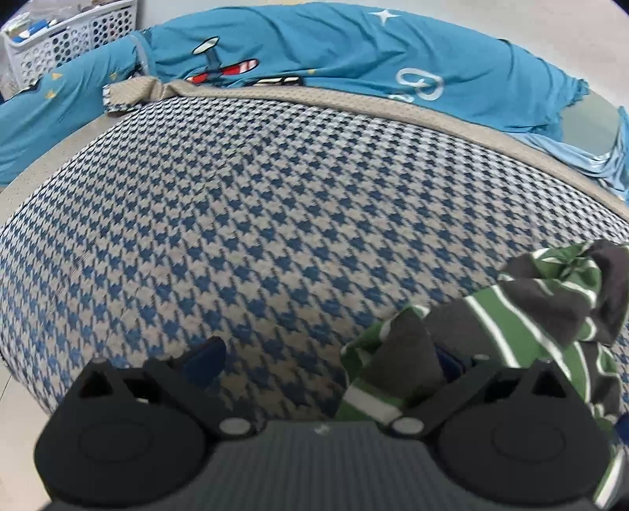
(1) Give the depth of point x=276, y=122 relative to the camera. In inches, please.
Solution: About 14 in
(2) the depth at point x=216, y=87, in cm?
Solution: About 43 cm
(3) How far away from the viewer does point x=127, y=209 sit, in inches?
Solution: About 10 in
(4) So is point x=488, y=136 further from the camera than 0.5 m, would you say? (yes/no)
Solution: No
